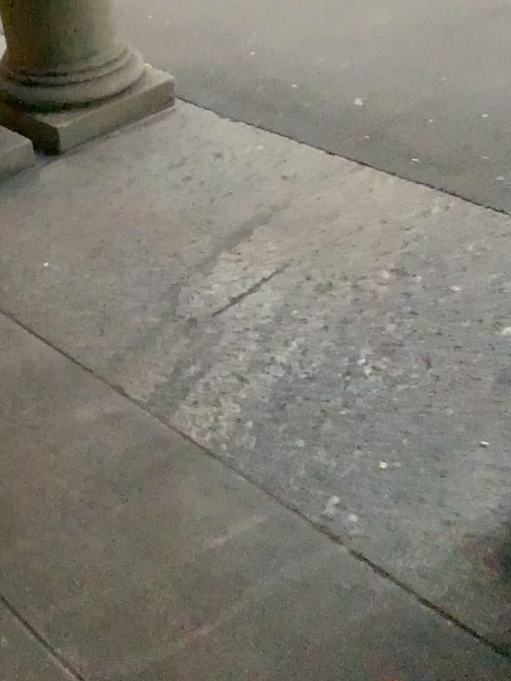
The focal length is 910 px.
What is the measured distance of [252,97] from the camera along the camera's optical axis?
348 centimetres

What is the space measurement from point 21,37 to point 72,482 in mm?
1834

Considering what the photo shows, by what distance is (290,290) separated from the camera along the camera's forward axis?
96.6 inches

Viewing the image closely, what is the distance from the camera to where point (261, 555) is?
1766 mm

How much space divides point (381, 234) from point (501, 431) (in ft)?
2.76

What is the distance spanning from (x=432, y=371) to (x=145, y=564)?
2.72ft

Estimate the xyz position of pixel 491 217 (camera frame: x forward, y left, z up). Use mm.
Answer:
(2741, -706, 369)

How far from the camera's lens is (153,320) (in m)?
2.35

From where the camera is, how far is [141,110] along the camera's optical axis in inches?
131

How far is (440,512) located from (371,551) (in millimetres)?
170

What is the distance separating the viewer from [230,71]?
12.1ft

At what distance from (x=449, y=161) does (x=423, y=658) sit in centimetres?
185

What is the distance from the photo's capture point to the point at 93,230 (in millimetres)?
2719

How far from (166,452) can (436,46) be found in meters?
2.57

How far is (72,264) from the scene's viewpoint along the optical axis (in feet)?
8.43

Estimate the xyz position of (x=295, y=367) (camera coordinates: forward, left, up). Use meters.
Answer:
(2.20, -0.09, -0.06)

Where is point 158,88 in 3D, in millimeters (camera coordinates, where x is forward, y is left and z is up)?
(3364, 367, 950)

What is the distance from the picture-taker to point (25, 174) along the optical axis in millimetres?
3013
